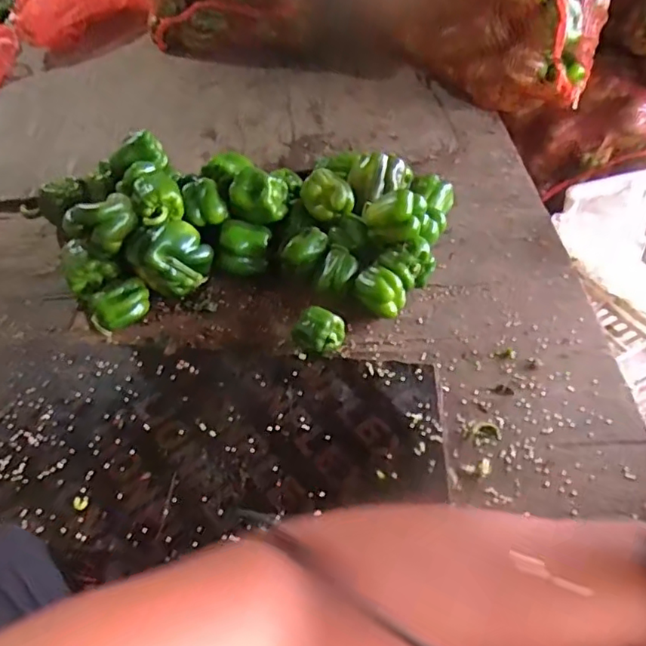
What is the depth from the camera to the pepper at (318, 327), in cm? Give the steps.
Edge pixels: (291, 331), (346, 331)
True span across the line of sight ≈ 6.9 cm
Span in the image = 346 - 291 = 55 px
Focal length ≈ 570 px
Distance = focal length · true span / span in the image = 570 · 6.9 / 55 = 71.5 cm
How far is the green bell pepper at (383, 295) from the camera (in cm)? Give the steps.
Edge pixels: (379, 265), (379, 317)
True span across the line of sight ≈ 7.0 cm
Span in the image = 317 - 265 = 52 px
Distance = focal length · true span / span in the image = 570 · 7.0 / 52 = 76.7 cm
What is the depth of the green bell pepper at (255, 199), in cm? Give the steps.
Edge pixels: (228, 195), (288, 195)
True span across the line of sight ≈ 8.7 cm
Span in the image = 288 - 228 = 60 px
Distance = focal length · true span / span in the image = 570 · 8.7 / 60 = 82.7 cm
